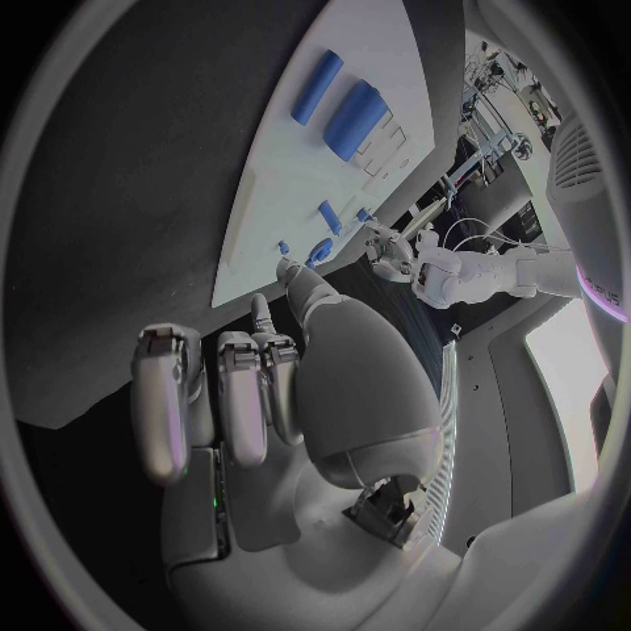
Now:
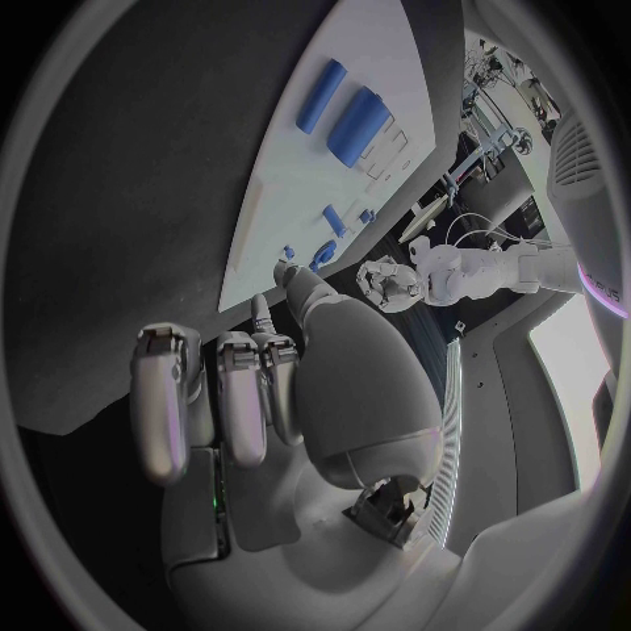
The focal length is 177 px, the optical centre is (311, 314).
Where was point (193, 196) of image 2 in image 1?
[185, 186]
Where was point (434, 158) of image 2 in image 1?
[433, 158]
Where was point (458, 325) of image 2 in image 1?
[454, 328]
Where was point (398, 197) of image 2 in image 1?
[396, 197]
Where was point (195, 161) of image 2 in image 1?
[187, 150]
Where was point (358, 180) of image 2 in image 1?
[355, 177]
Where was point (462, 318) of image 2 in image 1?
[458, 321]
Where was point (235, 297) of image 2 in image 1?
[230, 293]
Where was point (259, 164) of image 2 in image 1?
[253, 155]
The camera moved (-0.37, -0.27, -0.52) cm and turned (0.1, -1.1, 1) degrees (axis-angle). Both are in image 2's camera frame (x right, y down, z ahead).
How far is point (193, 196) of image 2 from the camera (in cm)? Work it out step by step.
In image 1: (185, 186)
Lens distortion: too large to triangulate
Estimated depth: about 11.3 cm
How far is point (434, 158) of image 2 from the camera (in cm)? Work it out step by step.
In image 1: (433, 158)
Lens distortion: too large to triangulate
Estimated depth: about 33.2 cm
